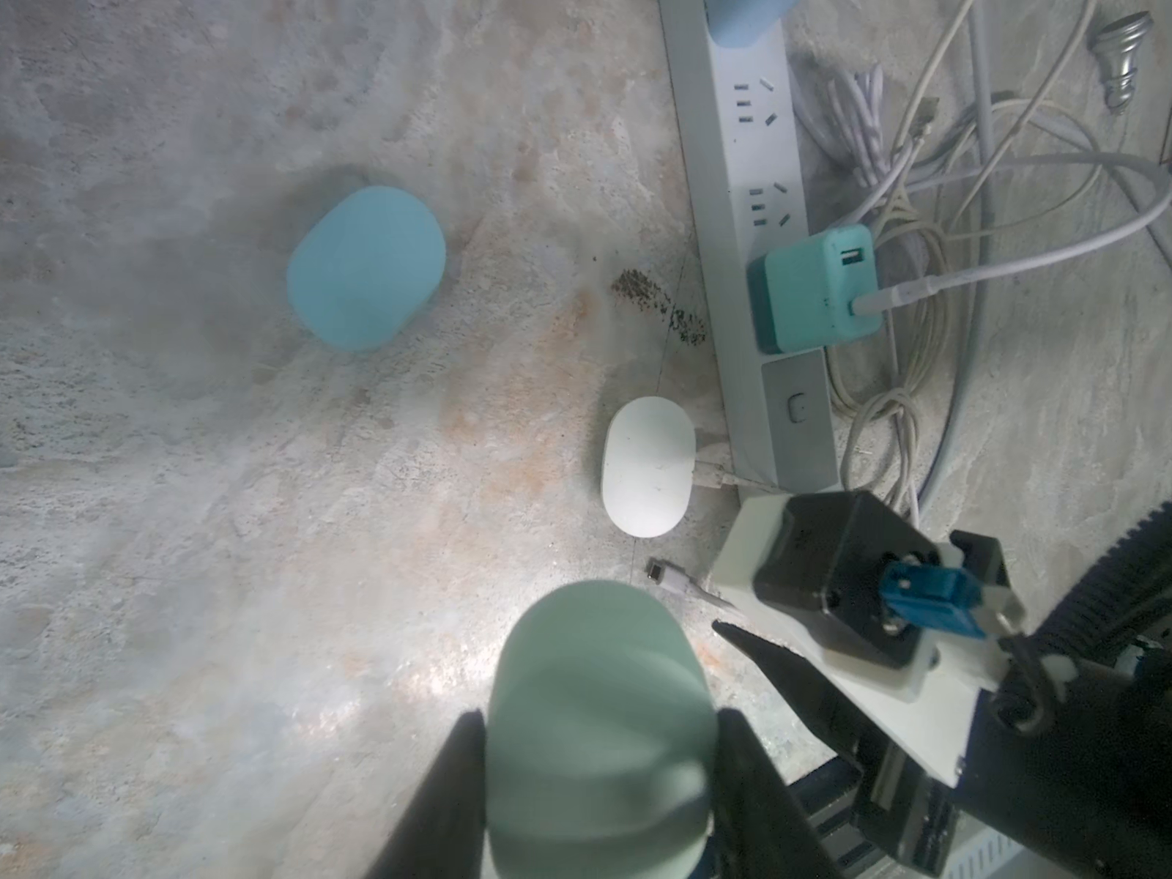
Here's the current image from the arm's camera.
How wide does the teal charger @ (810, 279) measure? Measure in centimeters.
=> 5.2 cm.
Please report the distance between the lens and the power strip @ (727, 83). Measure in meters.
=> 0.219 m.
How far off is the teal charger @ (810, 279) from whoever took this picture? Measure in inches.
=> 7.7 in.
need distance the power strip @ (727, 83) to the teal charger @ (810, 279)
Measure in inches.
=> 3.8 in.
